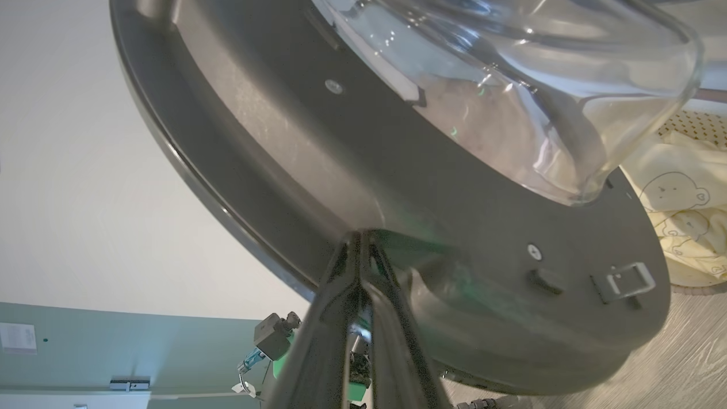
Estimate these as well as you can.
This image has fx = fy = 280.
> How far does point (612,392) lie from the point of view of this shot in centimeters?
42.5 cm
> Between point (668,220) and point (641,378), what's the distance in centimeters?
24.8 cm
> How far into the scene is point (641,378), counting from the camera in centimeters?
40.6 cm
